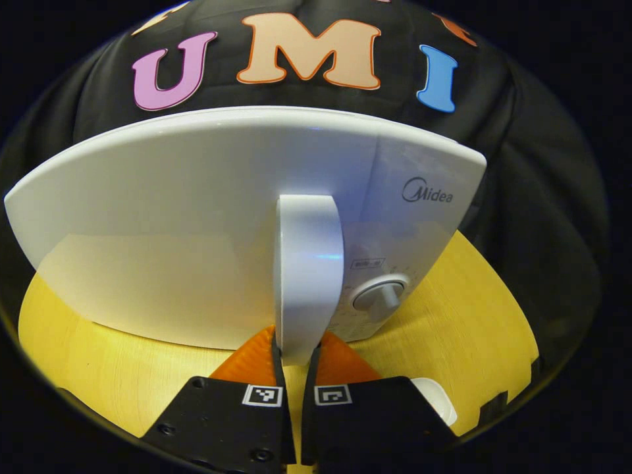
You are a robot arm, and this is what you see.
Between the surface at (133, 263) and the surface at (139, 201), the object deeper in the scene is the surface at (133, 263).
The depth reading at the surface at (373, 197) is 3.5 inches.
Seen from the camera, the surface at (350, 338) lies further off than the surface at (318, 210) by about 4.6 inches.
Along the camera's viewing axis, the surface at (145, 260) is 3.6 inches out.
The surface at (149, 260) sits 3.6 inches from the camera.
